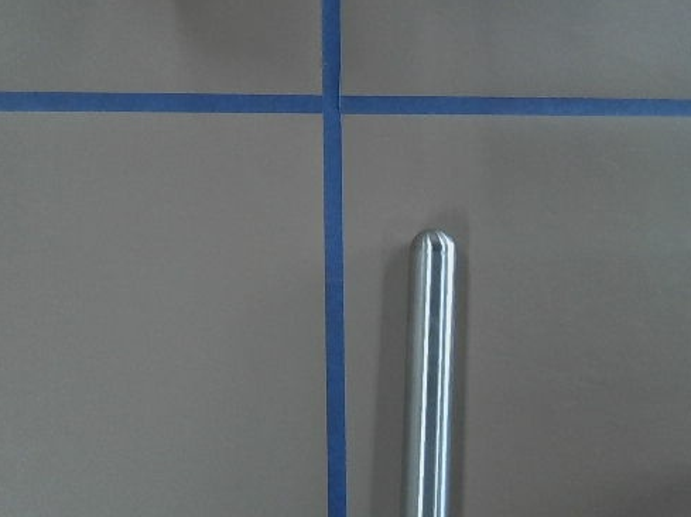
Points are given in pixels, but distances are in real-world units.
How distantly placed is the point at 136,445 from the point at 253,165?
156 millimetres

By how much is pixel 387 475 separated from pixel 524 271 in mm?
132

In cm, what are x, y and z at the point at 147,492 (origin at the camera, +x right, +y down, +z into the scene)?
(-10.1, 12.0, 33.6)

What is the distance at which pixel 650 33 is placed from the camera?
36.5 centimetres

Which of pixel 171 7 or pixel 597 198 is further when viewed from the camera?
pixel 597 198

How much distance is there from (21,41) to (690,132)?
0.360m

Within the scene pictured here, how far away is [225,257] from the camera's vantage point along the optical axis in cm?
34.0

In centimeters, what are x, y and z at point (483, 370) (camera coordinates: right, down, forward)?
(7.5, 6.1, 35.7)

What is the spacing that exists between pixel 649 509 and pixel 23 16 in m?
0.424

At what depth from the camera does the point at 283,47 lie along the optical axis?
1.121 feet

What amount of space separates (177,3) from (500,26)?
0.172 meters

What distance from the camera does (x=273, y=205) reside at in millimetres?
342

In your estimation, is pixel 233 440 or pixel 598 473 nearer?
pixel 233 440

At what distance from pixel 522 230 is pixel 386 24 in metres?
0.132

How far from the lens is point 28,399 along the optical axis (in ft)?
1.079

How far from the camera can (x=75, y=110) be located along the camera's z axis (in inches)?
12.98

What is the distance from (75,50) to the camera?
32.9 cm

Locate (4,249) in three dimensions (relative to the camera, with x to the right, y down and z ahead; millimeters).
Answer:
(-171, -5, 327)

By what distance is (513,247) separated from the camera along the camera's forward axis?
0.358 m

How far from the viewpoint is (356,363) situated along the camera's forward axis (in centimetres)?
34.8

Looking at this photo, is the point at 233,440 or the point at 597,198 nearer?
the point at 233,440
